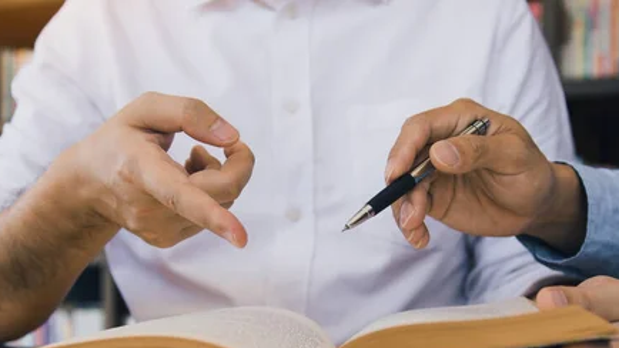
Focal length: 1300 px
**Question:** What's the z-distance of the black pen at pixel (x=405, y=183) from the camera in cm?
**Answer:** 83.6

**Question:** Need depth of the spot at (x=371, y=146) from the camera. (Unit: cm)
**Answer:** 115.3

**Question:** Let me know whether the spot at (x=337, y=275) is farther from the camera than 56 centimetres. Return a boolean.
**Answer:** true

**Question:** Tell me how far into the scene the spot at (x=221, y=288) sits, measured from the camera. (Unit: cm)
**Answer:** 112.9

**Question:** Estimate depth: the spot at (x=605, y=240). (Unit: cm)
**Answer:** 96.7

